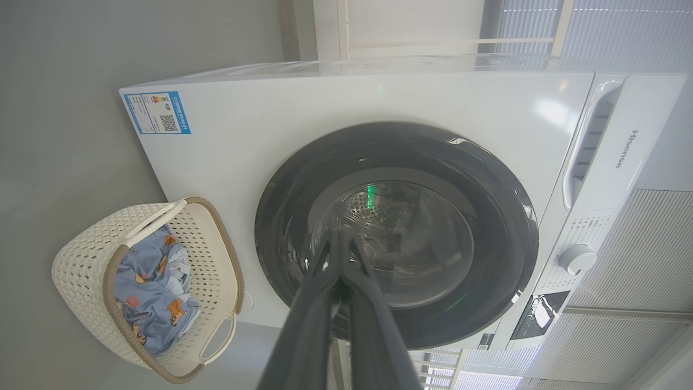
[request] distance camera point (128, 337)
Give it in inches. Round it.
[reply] 12
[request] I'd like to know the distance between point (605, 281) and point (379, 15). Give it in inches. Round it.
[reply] 78
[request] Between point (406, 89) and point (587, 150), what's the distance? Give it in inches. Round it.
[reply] 10
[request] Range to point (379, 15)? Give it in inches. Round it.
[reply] 37
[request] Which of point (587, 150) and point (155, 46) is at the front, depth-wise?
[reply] point (587, 150)
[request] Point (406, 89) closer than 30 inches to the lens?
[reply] Yes.
